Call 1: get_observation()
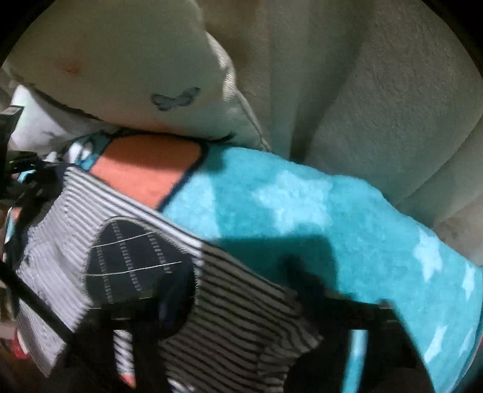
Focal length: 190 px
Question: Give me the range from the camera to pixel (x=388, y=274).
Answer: 9.7 centimeters

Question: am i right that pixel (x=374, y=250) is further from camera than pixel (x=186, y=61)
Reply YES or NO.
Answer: YES

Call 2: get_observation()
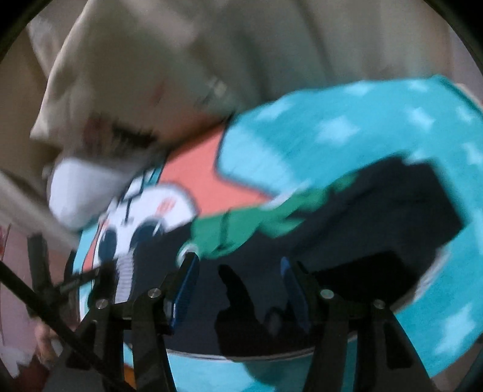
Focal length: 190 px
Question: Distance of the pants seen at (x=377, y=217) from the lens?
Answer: 12.1 centimeters

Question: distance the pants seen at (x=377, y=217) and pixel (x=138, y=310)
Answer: 17.0 centimeters

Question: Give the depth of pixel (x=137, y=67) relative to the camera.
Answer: 16.6 centimeters

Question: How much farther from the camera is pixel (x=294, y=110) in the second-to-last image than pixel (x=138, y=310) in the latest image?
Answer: 6.0 centimeters

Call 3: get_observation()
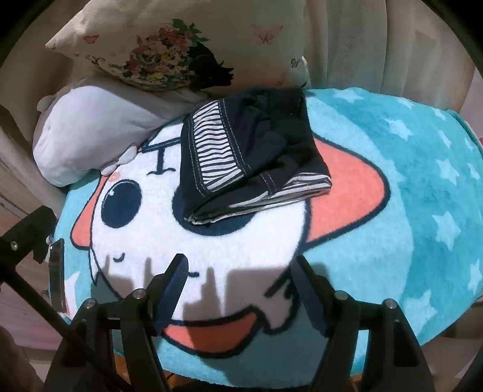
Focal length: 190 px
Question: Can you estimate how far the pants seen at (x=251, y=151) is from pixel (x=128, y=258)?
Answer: 19.8 centimeters

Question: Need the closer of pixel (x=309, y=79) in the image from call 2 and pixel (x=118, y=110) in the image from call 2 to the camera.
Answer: Pixel (x=118, y=110) in the image from call 2

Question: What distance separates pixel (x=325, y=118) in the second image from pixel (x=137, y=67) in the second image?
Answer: 25.4 centimeters

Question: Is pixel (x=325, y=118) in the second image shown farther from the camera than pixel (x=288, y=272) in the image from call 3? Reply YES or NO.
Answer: YES

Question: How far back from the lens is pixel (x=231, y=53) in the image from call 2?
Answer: 22.4 centimeters

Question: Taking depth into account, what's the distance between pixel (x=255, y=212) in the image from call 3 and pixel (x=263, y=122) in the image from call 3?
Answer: 9.6 centimeters

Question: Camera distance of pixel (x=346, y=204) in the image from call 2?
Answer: 14.0 centimeters

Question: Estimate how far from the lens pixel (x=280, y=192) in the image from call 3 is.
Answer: 17.3 centimeters

